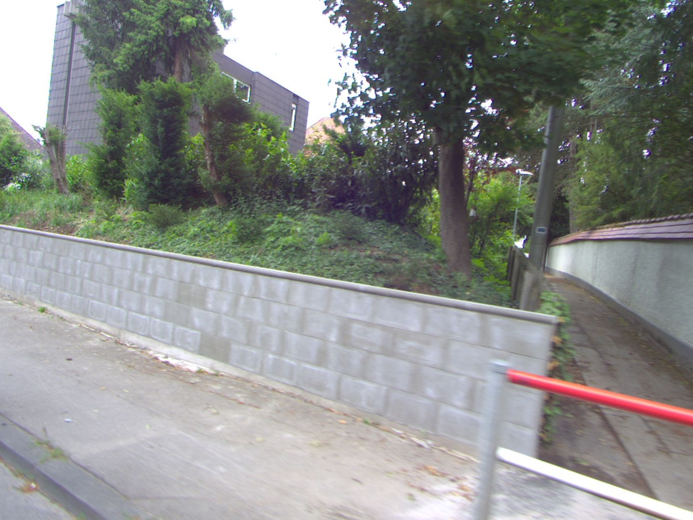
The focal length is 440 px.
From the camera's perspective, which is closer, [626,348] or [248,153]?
[626,348]

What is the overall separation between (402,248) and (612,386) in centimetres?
388

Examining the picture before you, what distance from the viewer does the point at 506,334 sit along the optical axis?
3.31m

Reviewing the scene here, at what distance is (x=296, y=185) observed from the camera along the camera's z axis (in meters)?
10.3

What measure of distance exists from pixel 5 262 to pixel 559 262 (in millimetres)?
24444

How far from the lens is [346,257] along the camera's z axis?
692cm

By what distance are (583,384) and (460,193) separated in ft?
11.7

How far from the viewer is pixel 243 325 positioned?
4.82 meters

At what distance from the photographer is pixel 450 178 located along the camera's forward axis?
759cm

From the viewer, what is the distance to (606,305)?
11020mm

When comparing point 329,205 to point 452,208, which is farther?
point 329,205

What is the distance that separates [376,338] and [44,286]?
6.19 m

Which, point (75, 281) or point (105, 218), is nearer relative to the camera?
point (75, 281)

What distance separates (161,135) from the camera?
9.87 m

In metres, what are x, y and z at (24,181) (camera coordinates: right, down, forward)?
(-10.66, -2.48, 15.21)

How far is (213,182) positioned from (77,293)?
11.4ft

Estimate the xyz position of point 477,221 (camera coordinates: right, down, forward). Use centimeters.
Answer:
(387, -110, 1295)

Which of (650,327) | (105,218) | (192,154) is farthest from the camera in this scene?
(192,154)

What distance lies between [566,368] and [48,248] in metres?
7.64

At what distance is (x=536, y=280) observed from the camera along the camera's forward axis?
5.92 metres

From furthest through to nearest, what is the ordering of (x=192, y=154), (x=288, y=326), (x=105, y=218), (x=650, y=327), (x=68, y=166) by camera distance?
1. (x=68, y=166)
2. (x=192, y=154)
3. (x=105, y=218)
4. (x=650, y=327)
5. (x=288, y=326)

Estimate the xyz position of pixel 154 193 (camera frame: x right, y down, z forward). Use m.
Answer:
(-4.20, -1.40, 9.95)

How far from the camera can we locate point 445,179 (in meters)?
7.64
